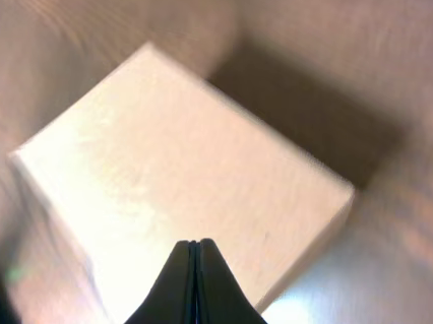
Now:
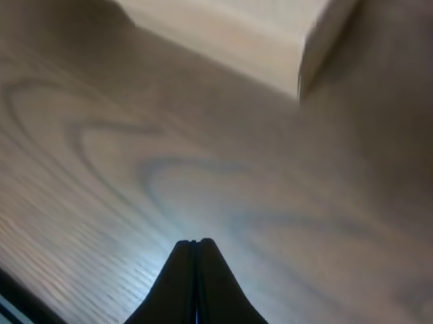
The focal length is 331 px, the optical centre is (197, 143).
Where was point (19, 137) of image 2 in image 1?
[53, 254]
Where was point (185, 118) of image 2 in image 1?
hidden
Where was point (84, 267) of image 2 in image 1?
out of view
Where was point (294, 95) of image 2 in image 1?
hidden
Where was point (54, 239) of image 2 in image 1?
out of view
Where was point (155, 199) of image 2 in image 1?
out of view
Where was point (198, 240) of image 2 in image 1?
on the gripper
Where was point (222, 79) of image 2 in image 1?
hidden
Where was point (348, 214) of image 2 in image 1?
out of view
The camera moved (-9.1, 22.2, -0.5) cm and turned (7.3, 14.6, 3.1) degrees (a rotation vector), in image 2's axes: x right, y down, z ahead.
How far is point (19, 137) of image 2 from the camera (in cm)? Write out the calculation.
Match in image 1: (53, 254)
Lens distortion: small
Corrected for the turn = (53, 254) rotated by (-7.3, -14.6, -3.1) degrees = (-67, 340)
Parallax in y = 340 − 137 = 203 px
Pixels from centre = 340 − 143 = 197 px
Depth = (focal length × move down − pixels from centre × move ahead) / parallax = (331 × 22.2 − 197 × (-0.5)) / 203 = (7348.2 − (-98.5)) / 203 = 7446.7 / 203 = 36.7 cm
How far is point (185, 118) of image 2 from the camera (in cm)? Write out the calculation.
Match in image 1: hidden, so can't triangulate
Depth ≈ 31.4 cm
